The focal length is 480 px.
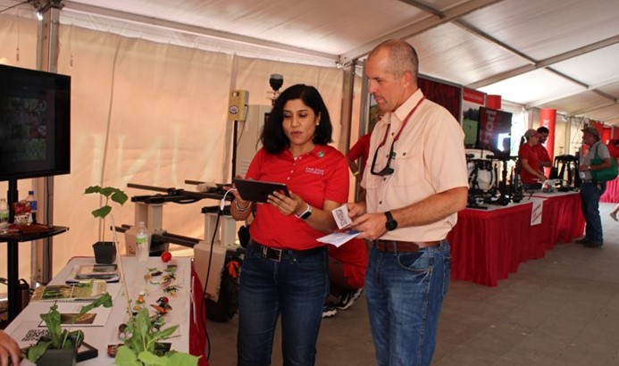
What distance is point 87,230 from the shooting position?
13.3ft

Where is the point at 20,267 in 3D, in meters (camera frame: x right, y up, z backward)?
(-2.19, -0.64, -3.65)

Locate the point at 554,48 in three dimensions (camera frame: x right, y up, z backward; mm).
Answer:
(3751, 2060, -7410)

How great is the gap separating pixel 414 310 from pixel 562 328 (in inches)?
99.5

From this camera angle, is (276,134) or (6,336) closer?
(6,336)

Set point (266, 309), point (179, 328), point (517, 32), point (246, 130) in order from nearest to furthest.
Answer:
point (179, 328), point (266, 309), point (246, 130), point (517, 32)

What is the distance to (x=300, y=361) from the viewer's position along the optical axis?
1.80 metres

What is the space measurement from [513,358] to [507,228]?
6.79ft

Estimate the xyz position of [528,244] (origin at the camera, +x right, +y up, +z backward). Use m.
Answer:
(2.51, -0.70, -5.54)

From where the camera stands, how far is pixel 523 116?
430 inches

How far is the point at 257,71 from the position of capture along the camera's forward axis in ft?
16.8

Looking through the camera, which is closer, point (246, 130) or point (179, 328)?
point (179, 328)

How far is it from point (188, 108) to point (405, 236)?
3487 millimetres

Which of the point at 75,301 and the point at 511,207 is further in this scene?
the point at 511,207

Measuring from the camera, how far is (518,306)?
13.0 feet

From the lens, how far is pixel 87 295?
1.77 metres

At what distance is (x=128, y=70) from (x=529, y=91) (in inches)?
330

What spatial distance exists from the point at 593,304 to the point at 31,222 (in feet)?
14.0

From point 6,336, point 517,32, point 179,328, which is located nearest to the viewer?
point 6,336

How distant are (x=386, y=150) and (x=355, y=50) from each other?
4.25m

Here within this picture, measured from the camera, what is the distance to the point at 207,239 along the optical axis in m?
3.41

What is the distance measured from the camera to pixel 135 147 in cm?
427

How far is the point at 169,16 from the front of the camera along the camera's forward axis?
4.25 metres
